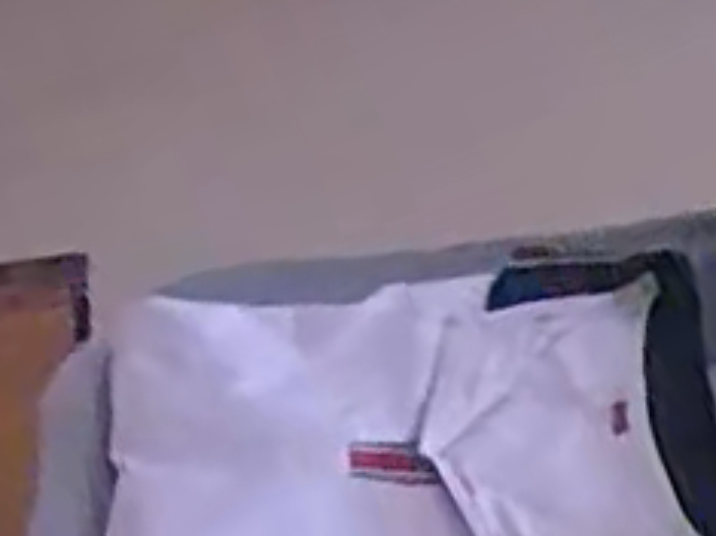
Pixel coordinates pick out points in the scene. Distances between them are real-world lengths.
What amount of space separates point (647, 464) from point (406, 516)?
118 mm

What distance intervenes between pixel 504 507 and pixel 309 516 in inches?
3.56

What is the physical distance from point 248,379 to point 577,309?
0.560 feet

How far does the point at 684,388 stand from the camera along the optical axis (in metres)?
0.830

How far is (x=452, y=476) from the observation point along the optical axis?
80.4cm

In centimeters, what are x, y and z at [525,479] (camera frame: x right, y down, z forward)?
(8.0, 10.0, 80.6)

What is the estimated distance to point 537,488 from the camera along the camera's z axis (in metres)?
0.803

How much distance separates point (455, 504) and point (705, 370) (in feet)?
0.473

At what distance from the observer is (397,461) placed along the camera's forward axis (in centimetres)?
81.1

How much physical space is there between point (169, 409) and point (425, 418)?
12.5 centimetres

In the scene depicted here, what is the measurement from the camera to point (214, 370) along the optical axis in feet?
2.834

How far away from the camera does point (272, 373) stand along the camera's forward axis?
86.7 cm

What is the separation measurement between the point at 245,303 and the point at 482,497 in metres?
0.177

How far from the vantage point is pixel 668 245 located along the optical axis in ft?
2.966

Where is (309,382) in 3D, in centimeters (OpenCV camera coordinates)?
(-2.4, 5.7, 86.4)

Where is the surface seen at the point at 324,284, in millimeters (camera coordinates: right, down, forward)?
(-17, 9, 901)

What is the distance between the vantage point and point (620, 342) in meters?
0.847

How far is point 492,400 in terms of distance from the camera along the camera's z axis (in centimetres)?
84.0
